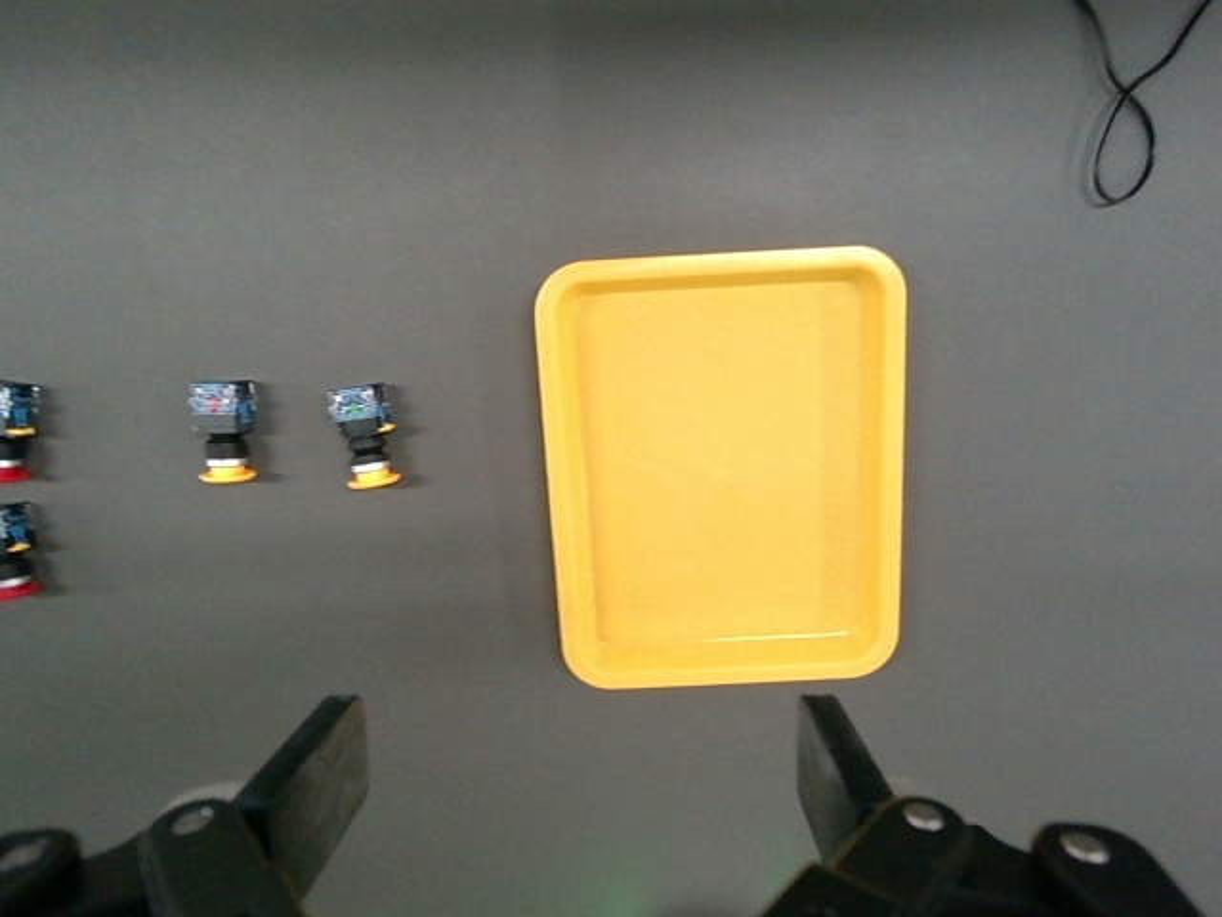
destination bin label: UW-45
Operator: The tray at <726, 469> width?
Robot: My estimate is 26.8 cm.
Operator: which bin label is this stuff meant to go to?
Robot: bin UW-45
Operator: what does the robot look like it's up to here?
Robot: probably sorting small parts into a tray
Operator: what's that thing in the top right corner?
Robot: it's a thin black cable with a loop in it.
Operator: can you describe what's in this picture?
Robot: an empty yellow tray sits on a plain grey surface, with a few small push-button-like parts with yellow or red ends off to the left. a looped black cable is in the top right, and two dark gripper fingers reach in from the bottom.
